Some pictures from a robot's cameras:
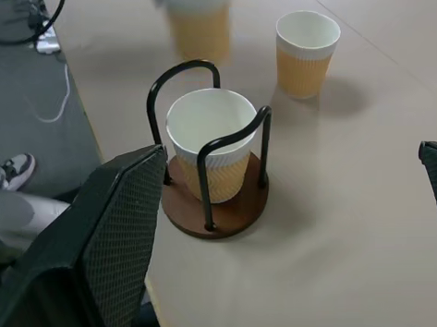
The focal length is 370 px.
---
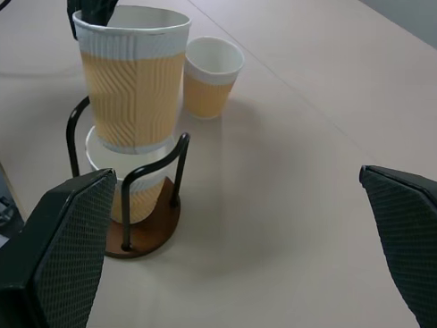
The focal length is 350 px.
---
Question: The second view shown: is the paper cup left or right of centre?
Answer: Left.

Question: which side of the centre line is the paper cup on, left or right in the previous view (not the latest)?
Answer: Right.

